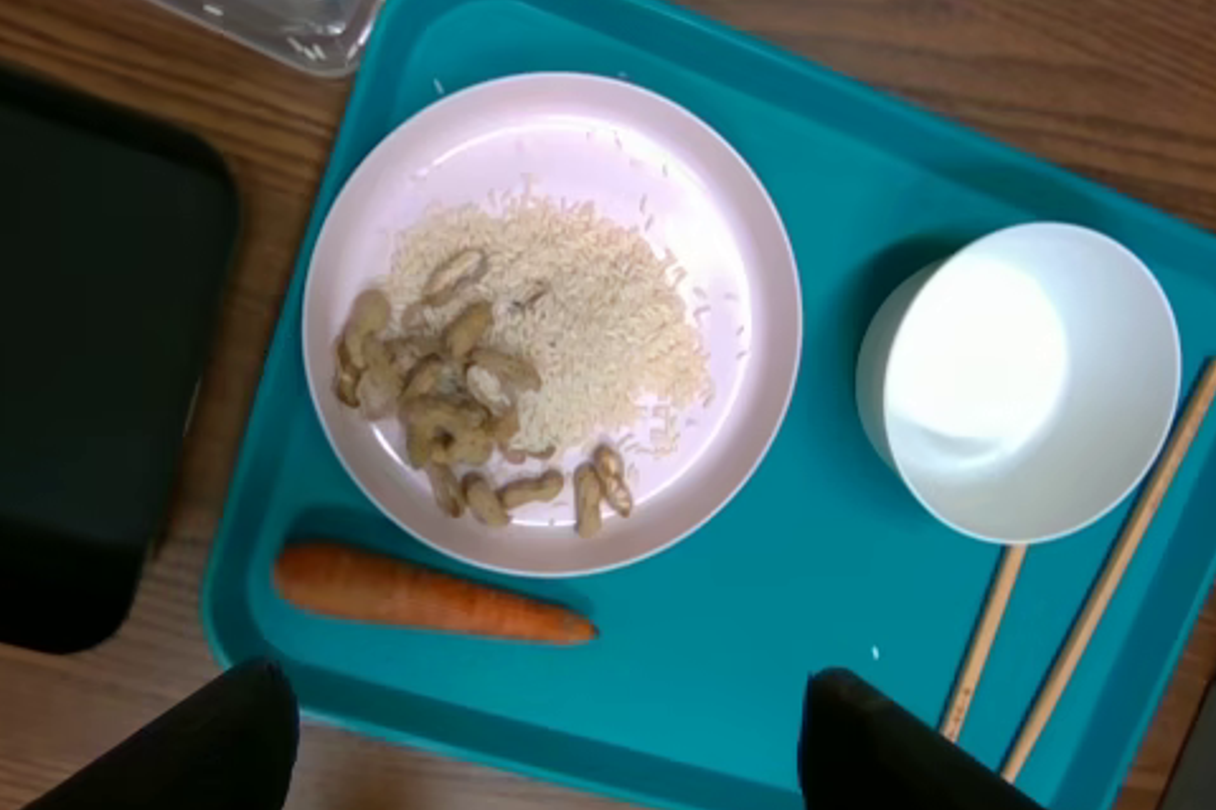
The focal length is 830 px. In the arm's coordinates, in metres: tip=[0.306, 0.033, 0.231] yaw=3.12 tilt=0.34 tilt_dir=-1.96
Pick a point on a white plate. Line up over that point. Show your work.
White plate: at (574, 135)
Where the gripper would land: (476, 421)
Gap right in the picture: about 0.038 m
Gap up in the picture: about 0.105 m
Picture right, in the arm's axes = (cos(yaw), sin(yaw)) = (cos(3.12), sin(3.12)) = (-1.000, 0.022)
Picture up, in the arm's axes = (-sin(yaw), cos(yaw)) = (-0.022, -1.000)
Move = gap right * picture right + gap up * picture up = 0.038 * (-1.000, 0.022) + 0.105 * (-0.022, -1.000) = (-0.040, -0.104) m
Goal = tip + move = (0.306, 0.033) + (-0.040, -0.104) = (0.266, -0.071) m
Distance to move = sqrt((-0.040)^2 + (-0.104)^2) = 0.111 m
Lined up before moving (within 0.02 m)? 0.111 >= 0.02, so no
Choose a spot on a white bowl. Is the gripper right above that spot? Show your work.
White bowl: at (1019, 354)
Where the gripper would land: (476, 421)
Gap right in the picture: about 0.228 m
Gap up in the picture: about 0.023 m
Picture right, in the arm's axes = (cos(yaw), sin(yaw)) = (cos(3.12), sin(3.12)) = (-1.000, 0.022)
Picture up, in the arm's axes = (-sin(yaw), cos(yaw)) = (-0.022, -1.000)
Move = gap right * picture right + gap up * picture up = 0.228 * (-1.000, 0.022) + 0.023 * (-0.022, -1.000) = (-0.229, -0.018) m
Goal = tip + move = (0.306, 0.033) + (-0.229, -0.018) = (0.077, 0.015) m
Distance to move = sqrt((-0.229)^2 + (-0.018)^2) = 0.230 m
Lined up (within 0.02 m)? 0.230 >= 0.02, so no
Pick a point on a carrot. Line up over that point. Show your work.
Carrot: at (341, 582)
Where the gripper would land: (476, 421)
Gap right in the picture: about -0.051 m
Gap up in the picture: about -0.060 m
Picture right, in the arm's axes = (cos(yaw), sin(yaw)) = (cos(3.12), sin(3.12)) = (-1.000, 0.022)
Picture up, in the arm's axes = (-sin(yaw), cos(yaw)) = (-0.022, -1.000)
Move = gap right * picture right + gap up * picture up = -0.051 * (-1.000, 0.022) + (-0.060) * (-0.022, -1.000) = (0.052, 0.059) m
Goal = tip + move = (0.306, 0.033) + (0.052, 0.059) = (0.358, 0.092) m
Distance to move = sqrt(0.052^2 + 0.059^2) = 0.079 m
Lined up before moving (within 0.02 m)? 0.079 >= 0.02, so no
